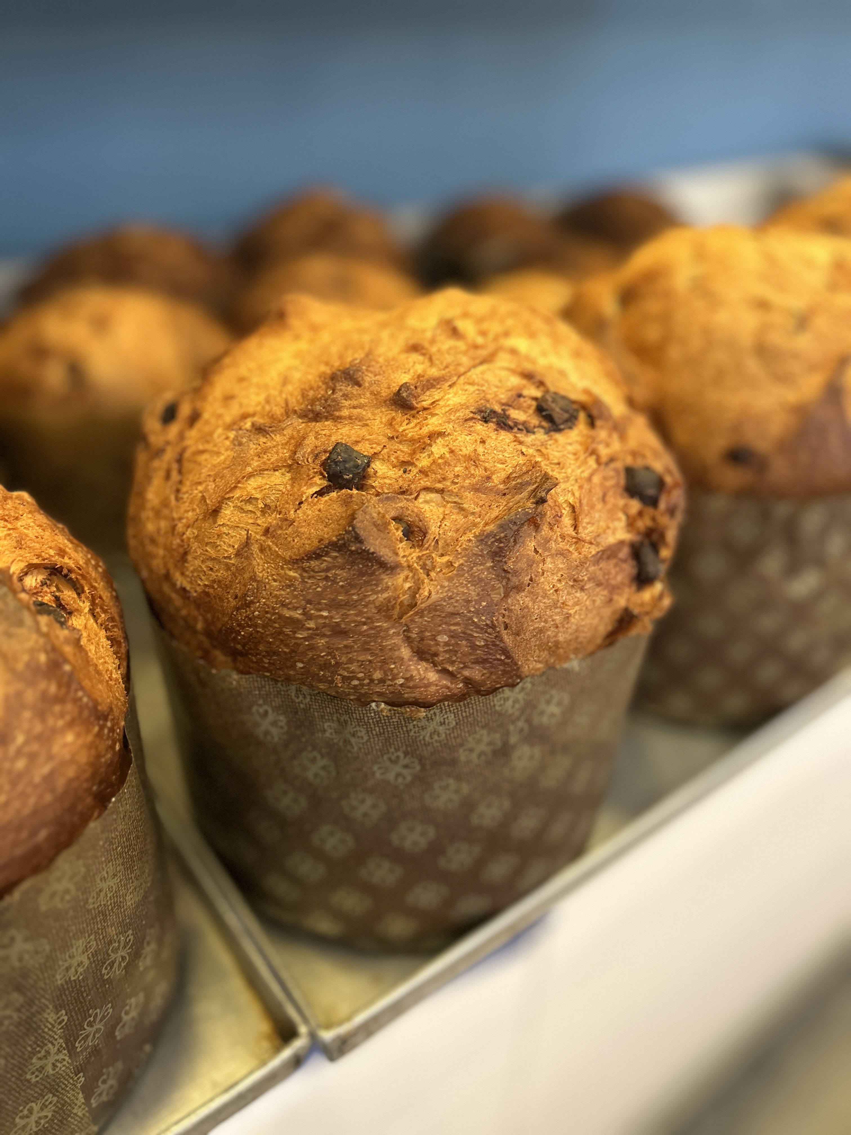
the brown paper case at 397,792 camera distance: 14 inches
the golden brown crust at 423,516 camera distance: 13 inches
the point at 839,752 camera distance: 20 inches
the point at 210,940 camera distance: 16 inches
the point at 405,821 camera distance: 14 inches
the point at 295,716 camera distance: 14 inches
